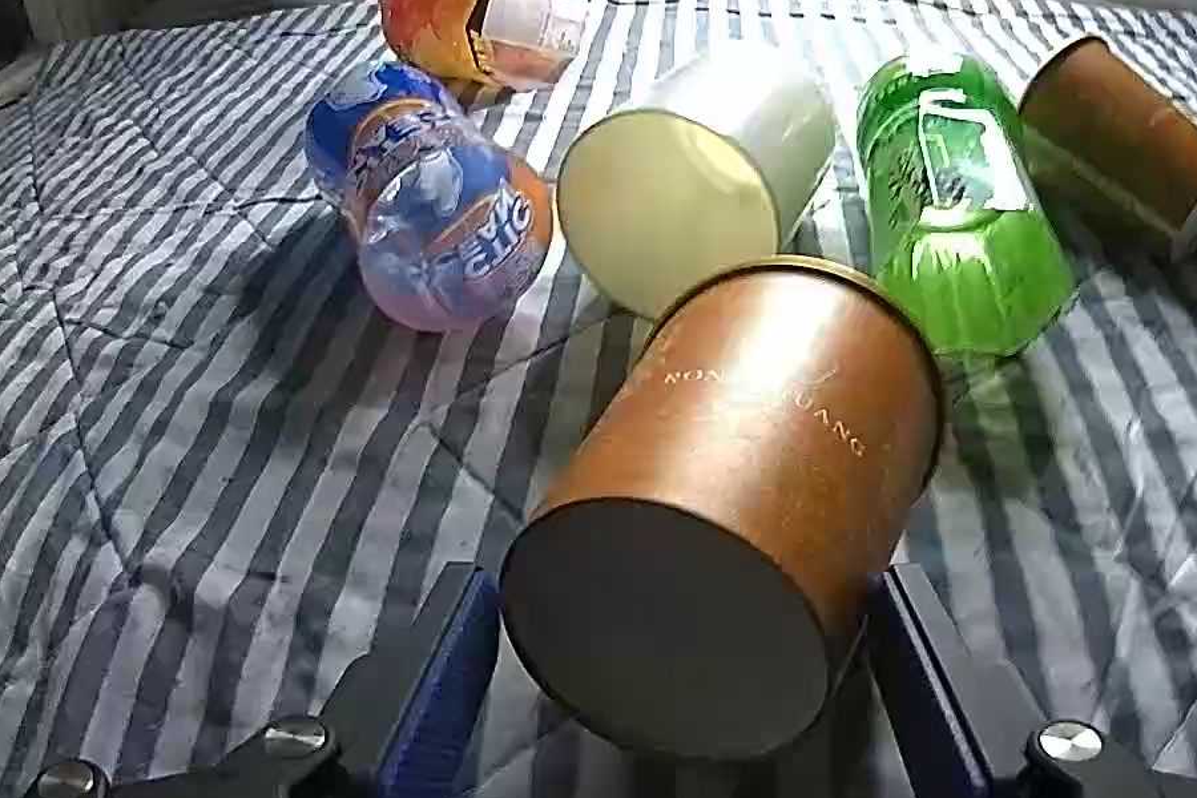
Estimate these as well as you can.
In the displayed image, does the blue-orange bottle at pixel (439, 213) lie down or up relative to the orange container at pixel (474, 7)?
down
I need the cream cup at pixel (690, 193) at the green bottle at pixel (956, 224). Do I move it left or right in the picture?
right
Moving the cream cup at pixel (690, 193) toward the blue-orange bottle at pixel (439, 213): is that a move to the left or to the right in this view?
left
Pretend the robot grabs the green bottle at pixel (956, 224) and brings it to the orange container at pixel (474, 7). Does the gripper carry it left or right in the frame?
left
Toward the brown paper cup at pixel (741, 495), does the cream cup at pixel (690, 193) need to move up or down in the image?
down
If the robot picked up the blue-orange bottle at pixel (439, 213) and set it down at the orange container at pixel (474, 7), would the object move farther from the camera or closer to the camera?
farther
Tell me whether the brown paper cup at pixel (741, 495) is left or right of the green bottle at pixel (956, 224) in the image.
left
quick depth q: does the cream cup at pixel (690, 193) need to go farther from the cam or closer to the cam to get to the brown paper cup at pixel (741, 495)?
closer
